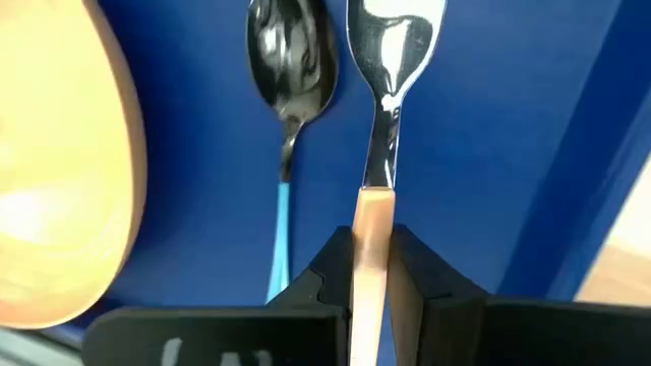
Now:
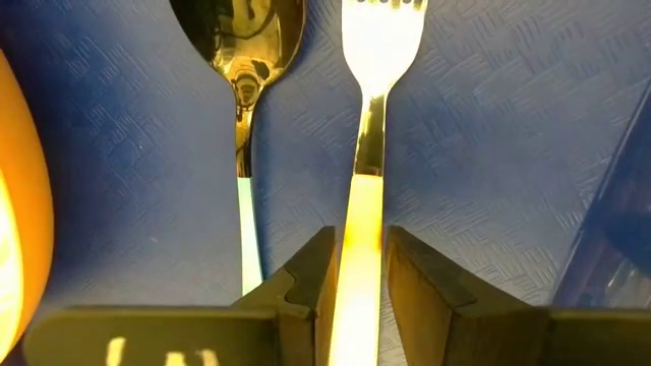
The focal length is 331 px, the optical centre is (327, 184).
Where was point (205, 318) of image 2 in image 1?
on the gripper
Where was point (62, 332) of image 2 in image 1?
on the gripper
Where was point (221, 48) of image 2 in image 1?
[278, 98]
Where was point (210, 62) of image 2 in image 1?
[271, 107]
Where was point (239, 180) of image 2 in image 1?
[280, 185]
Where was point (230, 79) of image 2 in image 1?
[282, 117]
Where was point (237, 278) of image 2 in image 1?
[268, 261]
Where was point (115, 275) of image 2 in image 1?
[174, 254]
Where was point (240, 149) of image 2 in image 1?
[283, 164]
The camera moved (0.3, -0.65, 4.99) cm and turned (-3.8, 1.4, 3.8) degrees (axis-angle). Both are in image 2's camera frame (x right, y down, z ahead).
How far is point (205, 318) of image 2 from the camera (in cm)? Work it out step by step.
Same point in image 1: it moves with the camera, so can't triangulate
Depth ≈ 3.4 cm
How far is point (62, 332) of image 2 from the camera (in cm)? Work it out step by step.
Same point in image 1: it moves with the camera, so can't triangulate
Depth ≈ 3.5 cm
